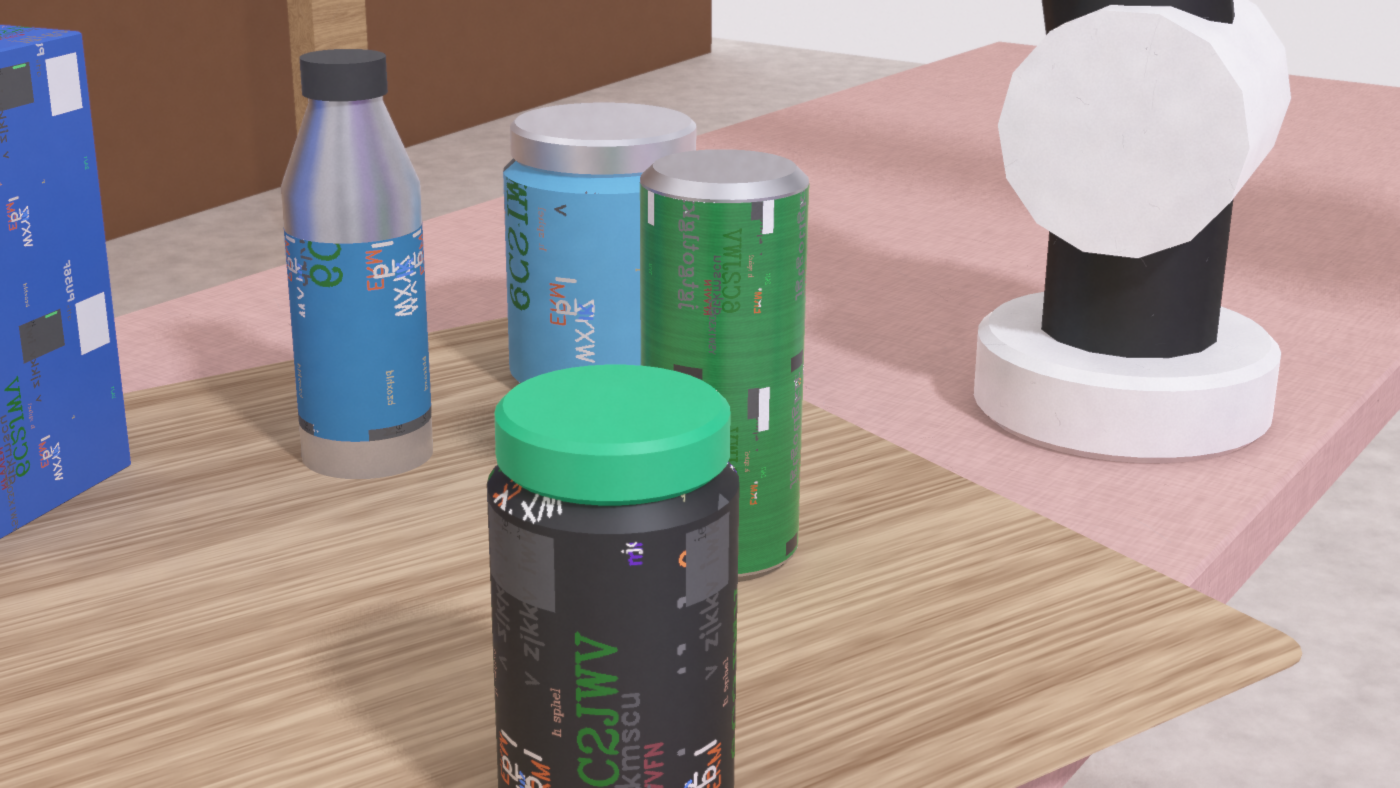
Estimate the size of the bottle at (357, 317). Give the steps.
Physical size: about 15.6 cm
Endpoints: (342, 49), (367, 478)
Size in pixels = sqrt((367 - 342)^2 + (478 - 49)^2) = 430 px
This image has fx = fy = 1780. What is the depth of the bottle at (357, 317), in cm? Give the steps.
Depth = focal length * physical size / size in pixels = 1780 * 15.6 / 430 = 64.6 cm
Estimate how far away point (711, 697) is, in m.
0.426
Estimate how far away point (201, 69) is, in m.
3.719
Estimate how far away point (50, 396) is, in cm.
62.2
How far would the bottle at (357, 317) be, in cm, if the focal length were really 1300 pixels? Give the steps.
Depth = focal length * physical size / size in pixels = 1300 * 15.6 / 430 = 47.2 cm
